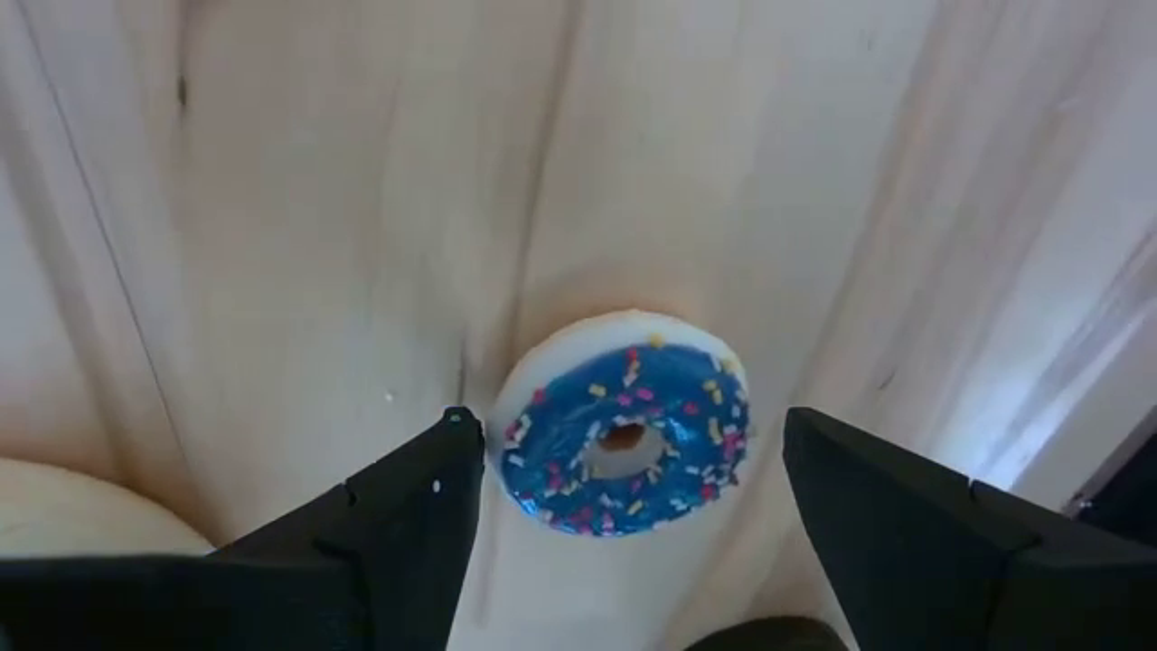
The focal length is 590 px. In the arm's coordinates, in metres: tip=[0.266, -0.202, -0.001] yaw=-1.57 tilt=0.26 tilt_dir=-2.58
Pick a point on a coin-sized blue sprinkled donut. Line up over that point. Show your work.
Coin-sized blue sprinkled donut: at (678, 451)
Going straight down, the gripper lands at: (635, 428)
Gap right in the picture ≈ 0.006 m
Gap up in the picture ≈ 0.002 m
Picture right, in the arm's axes = (cos(yaw), sin(yaw)) = (cos(-1.57), sin(-1.57)) = (0.001, -1.000)
Picture up, in the arm's axes = (-sin(yaw), cos(yaw)) = (1.000, 0.001)
Move = gap right · picture right + gap up · picture up = 0.006 · (0.001, -1.000) + 0.002 · (1.000, 0.001) = (0.002, -0.006) m
Goal = tip + move = (0.266, -0.202) + (0.002, -0.006) = (0.268, -0.208) m
Length of the move = √(0.002² + (-0.006)²) = 0.006 m
Lined up before the move (within 0.02 m)? 0.006 < 0.02, so yes
